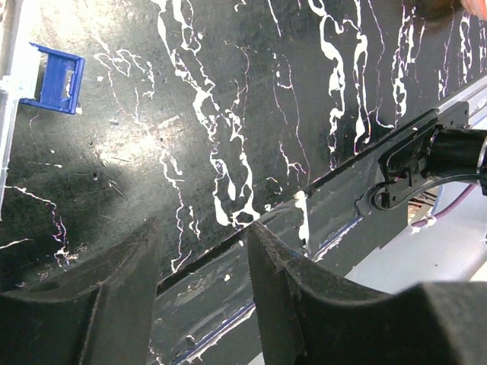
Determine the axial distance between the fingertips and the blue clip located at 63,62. Around 2.1in.
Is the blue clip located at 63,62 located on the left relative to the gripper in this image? Yes.
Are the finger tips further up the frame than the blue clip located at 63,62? No.
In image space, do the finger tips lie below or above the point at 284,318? Above.
